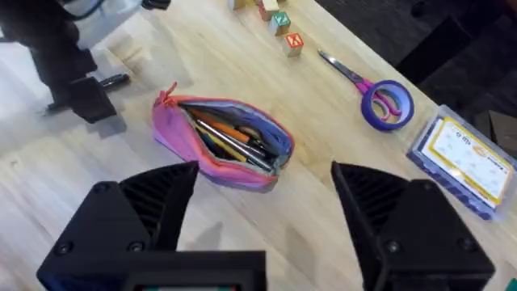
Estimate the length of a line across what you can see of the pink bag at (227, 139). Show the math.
Actual size: about 21.4 cm
Opposite edges: (155, 100), (280, 169)
Size in the image = sqrt((280 - 155)^2 + (169 - 100)^2) = 143 px
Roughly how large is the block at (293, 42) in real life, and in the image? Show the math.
Actual size: about 4.2 cm
Opposite edges: (293, 33), (293, 56)
Size in the image = 56 - 33 = 23 px
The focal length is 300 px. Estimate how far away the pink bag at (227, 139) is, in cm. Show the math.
Depth = focal length * actual size / size in the image = 300 * 21.4 / 143 = 44.9 cm
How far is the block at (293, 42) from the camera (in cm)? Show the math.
Depth = focal length * actual size / size in the image = 300 * 4.2 / 23 = 54.8 cm
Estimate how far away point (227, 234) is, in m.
0.46
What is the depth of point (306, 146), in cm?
53.3
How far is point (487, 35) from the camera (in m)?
2.07
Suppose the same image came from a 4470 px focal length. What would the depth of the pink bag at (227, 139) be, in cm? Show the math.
Depth = focal length * actual size / size in the image = 4470 * 21.4 / 143 = 668.9 cm
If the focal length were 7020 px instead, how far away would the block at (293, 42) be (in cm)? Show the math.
Depth = focal length * actual size / size in the image = 7020 * 4.2 / 23 = 1281.9 cm
